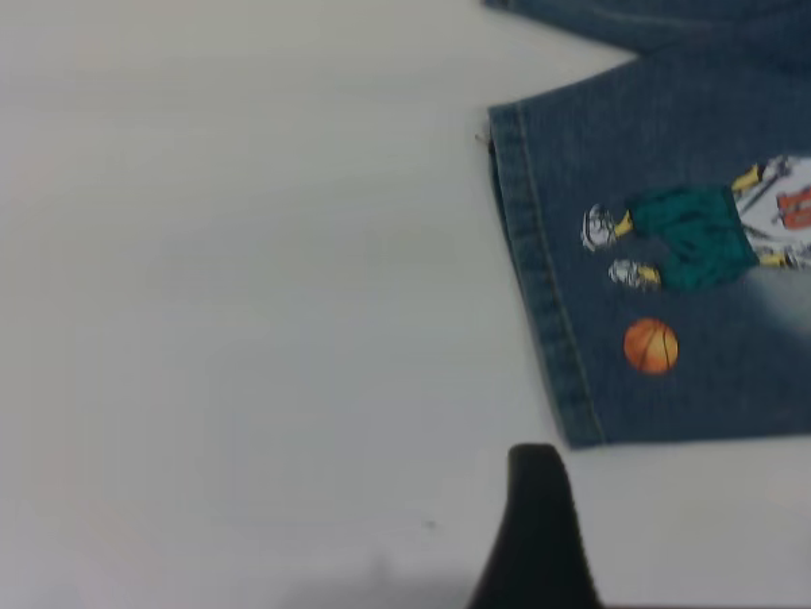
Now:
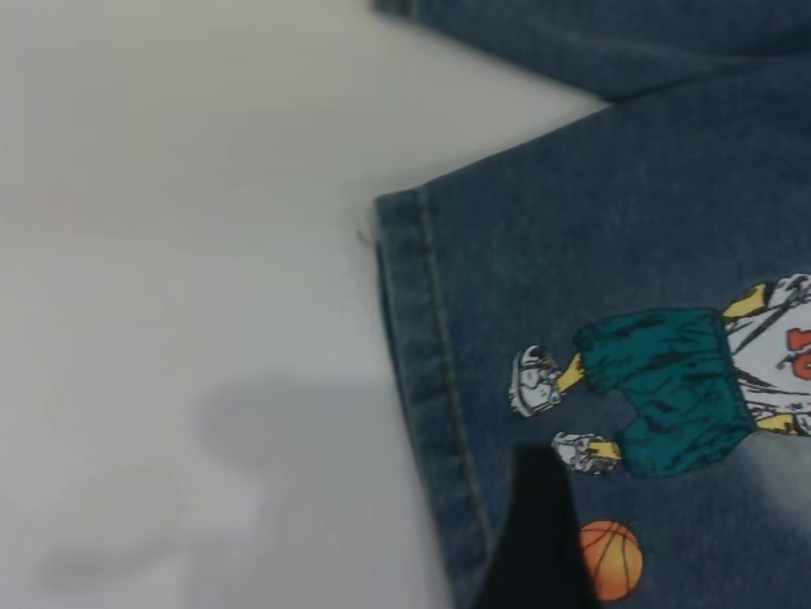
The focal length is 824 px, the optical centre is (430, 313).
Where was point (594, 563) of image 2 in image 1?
[643, 347]
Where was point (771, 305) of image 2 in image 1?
[764, 179]
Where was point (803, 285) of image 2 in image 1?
[785, 163]
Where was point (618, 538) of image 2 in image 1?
[660, 331]
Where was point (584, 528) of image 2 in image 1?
[635, 324]
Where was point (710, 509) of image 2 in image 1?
[726, 313]
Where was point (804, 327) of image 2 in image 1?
[788, 192]
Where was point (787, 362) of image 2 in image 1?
[778, 218]
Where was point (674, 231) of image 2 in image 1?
[693, 134]
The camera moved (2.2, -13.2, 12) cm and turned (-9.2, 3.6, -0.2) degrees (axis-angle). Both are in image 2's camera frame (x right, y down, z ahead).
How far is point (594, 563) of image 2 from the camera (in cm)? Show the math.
Same point in image 1: (643, 347)
Lens distortion: small
Without the rotation = (643, 347) rotated by (9.2, -3.6, 0.2) degrees = (590, 215)
Shift in y = 215 - 563 = -348 px
Pixels from centre = 215 - 313 = -98 px
Depth = (focal length · move down - pixels from centre · move ahead) / shift = (824 · (-13.2) - (-98) · 12) / (-348) = (-10876.8 - (-1176)) / (-348) = -9700.8 / (-348) = 27.9 cm
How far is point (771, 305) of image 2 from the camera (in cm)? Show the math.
Same point in image 1: (764, 179)
Lens distortion: small
Without the rotation = (764, 179) rotated by (9.2, -3.6, 0.2) degrees = (718, 44)
Shift in y = 44 - 305 = -261 px
Pixels from centre = 44 - 313 = -269 px
Depth = (focal length · move down - pixels from centre · move ahead) / shift = (824 · (-13.2) - (-269) · 12) / (-261) = (-10876.8 - (-3228)) / (-261) = -7648.8 / (-261) = 29.3 cm
